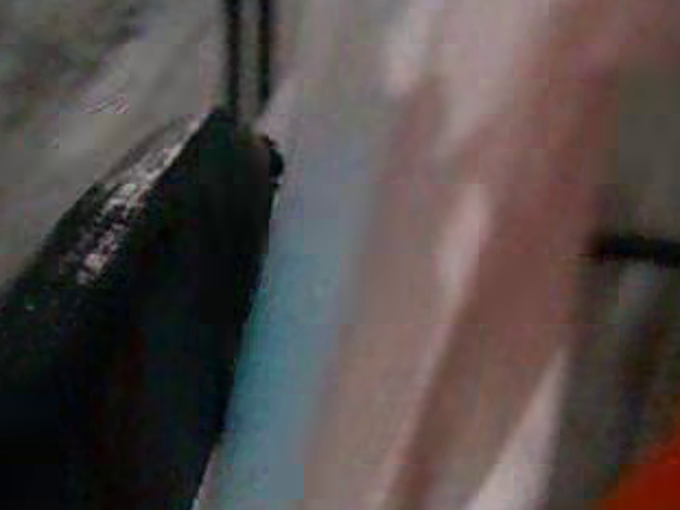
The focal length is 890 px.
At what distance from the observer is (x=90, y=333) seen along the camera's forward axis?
0.066 m

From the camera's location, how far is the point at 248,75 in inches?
28.55

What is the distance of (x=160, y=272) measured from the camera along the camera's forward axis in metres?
0.073

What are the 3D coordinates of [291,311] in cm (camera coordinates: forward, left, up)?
(9.4, 0.5, -0.6)

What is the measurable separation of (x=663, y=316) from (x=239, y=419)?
0.783 metres

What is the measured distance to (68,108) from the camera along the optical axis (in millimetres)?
909

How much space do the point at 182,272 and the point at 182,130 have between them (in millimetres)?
17

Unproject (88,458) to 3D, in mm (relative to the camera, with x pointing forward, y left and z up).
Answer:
(67, 17, -14)

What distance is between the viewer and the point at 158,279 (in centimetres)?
7.3

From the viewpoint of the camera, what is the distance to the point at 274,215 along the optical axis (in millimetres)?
98

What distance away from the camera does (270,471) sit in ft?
0.299

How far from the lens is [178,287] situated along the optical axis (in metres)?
0.077

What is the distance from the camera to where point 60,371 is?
64 mm

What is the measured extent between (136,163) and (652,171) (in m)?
0.848

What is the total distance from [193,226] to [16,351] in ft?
0.064

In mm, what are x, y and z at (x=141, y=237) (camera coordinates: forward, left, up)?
(73, 15, 2)
